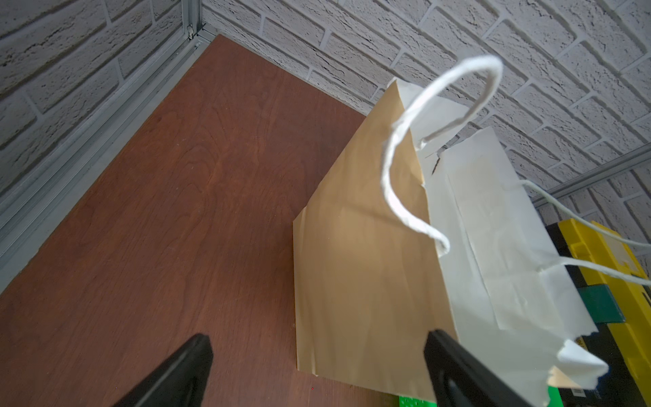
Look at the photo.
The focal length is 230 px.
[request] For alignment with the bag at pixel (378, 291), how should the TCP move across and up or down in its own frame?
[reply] It's 42 mm to the right and 39 mm down in the gripper's frame.
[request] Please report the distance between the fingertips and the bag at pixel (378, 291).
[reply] 83 mm away.
